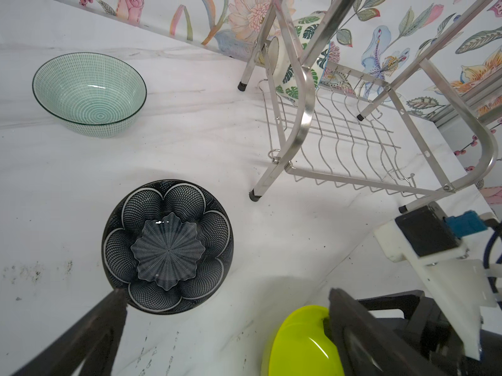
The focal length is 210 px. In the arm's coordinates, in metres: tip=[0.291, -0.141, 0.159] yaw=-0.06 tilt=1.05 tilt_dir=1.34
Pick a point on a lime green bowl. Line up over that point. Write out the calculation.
Lime green bowl: pixel (90, 89)
Where the gripper would land: (182, 316)
Gap right in the picture ≈ -0.152 m
Gap up in the picture ≈ 0.242 m
Picture right, in the arm's axes = (cos(yaw), sin(yaw)) = (cos(-0.06), sin(-0.06)) = (0.998, -0.060)
Picture up, in the arm's axes = (-sin(yaw), cos(yaw)) = (0.060, 0.998)
Move = gap right · picture right + gap up · picture up = -0.152 · (0.998, -0.060) + 0.242 · (0.060, 0.998) = (-0.137, 0.251) m
Target = tip + move = (0.291, -0.141) + (-0.137, 0.251) = (0.154, 0.110) m
Distance to move = √((-0.137)² + 0.251²) = 0.286 m
Lined up before moving (within 0.02 m)? 0.286 ≥ 0.02, so no
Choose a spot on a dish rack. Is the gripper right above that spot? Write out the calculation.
Dish rack: pixel (353, 155)
Where the gripper would land: (182, 316)
Gap right in the picture ≈ 0.322 m
Gap up in the picture ≈ 0.269 m
Picture right, in the arm's axes = (cos(yaw), sin(yaw)) = (cos(-0.06), sin(-0.06)) = (0.998, -0.060)
Picture up, in the arm's axes = (-sin(yaw), cos(yaw)) = (0.060, 0.998)
Move = gap right · picture right + gap up · picture up = 0.322 · (0.998, -0.060) + 0.269 · (0.060, 0.998) = (0.337, 0.249) m
Target = tip + move = (0.291, -0.141) + (0.337, 0.249) = (0.628, 0.108) m
Distance to move = √(0.337² + 0.249²) = 0.419 m
Lined up (within 0.02 m)? 0.419 ≥ 0.02, so no
